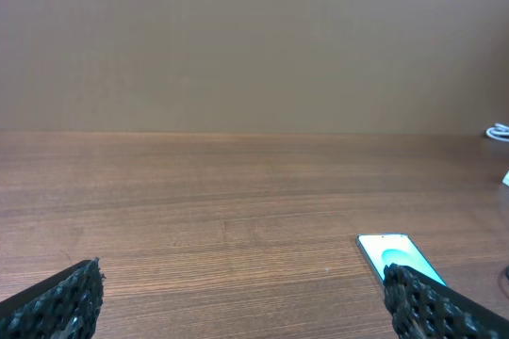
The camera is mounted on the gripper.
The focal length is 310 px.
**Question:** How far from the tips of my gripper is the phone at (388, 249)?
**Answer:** 32.2 cm

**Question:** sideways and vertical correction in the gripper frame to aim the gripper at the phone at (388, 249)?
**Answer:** right: 16.6 cm / down: 17.3 cm

